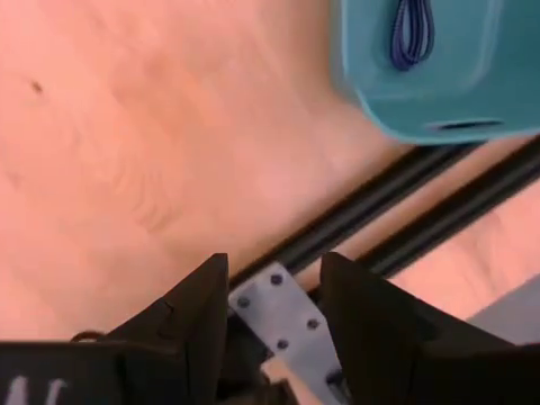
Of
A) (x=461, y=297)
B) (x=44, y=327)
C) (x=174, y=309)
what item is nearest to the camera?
(x=174, y=309)

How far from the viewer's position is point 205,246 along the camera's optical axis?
276mm

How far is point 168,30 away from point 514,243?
329mm

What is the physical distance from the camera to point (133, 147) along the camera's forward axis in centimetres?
23.8

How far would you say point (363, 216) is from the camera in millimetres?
277

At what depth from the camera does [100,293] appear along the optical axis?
0.887 ft

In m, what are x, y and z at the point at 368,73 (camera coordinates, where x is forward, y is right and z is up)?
(0.254, 0.066, 0.088)

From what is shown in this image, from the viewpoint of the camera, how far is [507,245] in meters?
0.333

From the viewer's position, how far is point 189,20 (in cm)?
21.9

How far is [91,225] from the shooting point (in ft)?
0.820

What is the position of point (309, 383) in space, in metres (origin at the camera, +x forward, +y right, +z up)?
(0.314, 0.034, -0.155)

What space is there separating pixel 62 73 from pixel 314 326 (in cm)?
25.7

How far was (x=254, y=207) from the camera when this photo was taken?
0.893 feet

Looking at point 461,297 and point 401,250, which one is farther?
point 461,297

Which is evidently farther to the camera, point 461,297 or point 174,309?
point 461,297

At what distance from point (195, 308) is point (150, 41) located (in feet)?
0.661

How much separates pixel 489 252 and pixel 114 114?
1.064 ft
